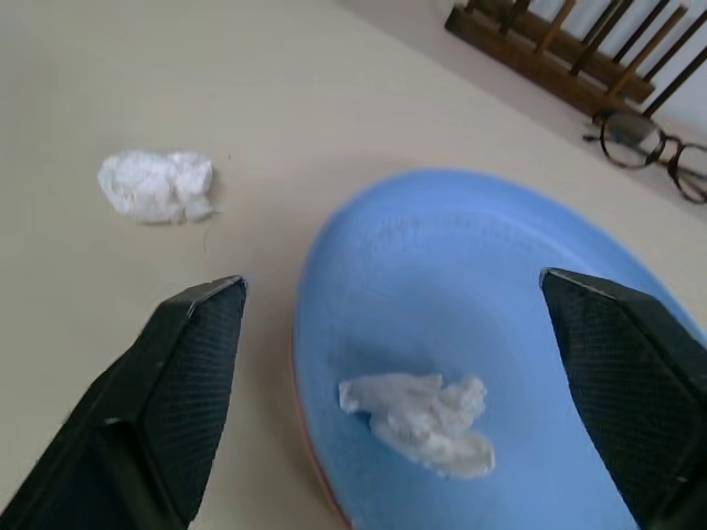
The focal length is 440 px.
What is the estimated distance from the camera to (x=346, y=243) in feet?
0.563

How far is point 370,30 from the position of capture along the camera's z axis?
0.363m

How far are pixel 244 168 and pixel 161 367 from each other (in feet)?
0.543

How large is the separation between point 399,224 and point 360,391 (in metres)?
0.079

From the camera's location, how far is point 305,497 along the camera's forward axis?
0.129m

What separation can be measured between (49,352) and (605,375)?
0.154 metres

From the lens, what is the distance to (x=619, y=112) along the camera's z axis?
1.305ft

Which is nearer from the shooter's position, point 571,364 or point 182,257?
point 571,364

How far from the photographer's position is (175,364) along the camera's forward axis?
0.213 feet

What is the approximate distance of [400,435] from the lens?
5.35 inches

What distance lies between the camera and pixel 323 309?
15.5cm

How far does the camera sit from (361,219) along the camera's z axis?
178mm

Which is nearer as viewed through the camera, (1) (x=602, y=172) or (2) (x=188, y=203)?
(2) (x=188, y=203)

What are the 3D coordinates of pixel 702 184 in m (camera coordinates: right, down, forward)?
(0.326, -0.074, 0.393)

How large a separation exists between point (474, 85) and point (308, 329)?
0.306m

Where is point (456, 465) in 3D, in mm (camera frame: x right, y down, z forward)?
(35, 64, 138)

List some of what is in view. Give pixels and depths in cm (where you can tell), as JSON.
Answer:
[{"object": "white scrap", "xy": [425, 417], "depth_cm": 13.7}, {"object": "blue plate", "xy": [530, 330]}]
